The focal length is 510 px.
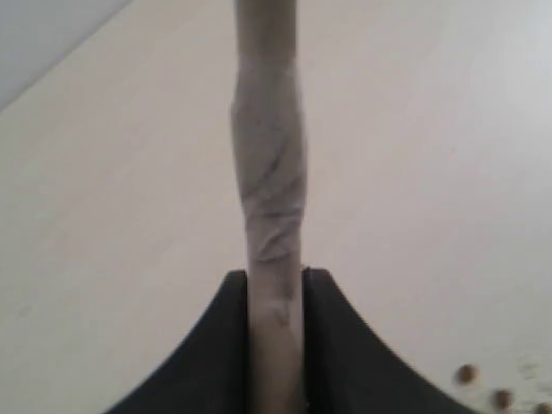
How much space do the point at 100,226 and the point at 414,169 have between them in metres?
0.190

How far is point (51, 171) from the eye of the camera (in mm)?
321

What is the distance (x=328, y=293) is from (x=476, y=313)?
0.668ft

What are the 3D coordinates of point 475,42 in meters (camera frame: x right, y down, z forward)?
(0.135, -0.112, 0.347)

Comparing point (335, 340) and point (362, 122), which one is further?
point (362, 122)

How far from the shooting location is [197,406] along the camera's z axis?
0.068m

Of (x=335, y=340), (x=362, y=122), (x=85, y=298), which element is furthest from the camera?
(x=362, y=122)

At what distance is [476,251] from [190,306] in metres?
0.161

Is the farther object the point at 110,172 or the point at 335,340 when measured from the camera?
the point at 110,172

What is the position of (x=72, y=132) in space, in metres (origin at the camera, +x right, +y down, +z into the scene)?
(-0.132, -0.048, 0.332)

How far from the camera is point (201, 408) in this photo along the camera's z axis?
6.7cm

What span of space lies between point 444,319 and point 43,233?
0.230m

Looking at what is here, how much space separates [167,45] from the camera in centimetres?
35.8

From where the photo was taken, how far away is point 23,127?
335mm

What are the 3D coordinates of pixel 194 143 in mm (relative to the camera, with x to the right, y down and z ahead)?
(-52, -41, 326)

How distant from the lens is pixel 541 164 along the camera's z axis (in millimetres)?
311

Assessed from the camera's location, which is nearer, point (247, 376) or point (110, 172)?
point (247, 376)

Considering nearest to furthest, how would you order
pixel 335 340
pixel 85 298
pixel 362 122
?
pixel 335 340 < pixel 85 298 < pixel 362 122

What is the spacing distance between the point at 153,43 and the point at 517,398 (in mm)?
309

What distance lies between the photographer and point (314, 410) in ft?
0.327

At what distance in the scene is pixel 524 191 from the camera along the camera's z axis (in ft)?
1.001

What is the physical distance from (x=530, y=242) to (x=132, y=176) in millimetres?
235

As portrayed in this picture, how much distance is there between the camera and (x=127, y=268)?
0.962 ft
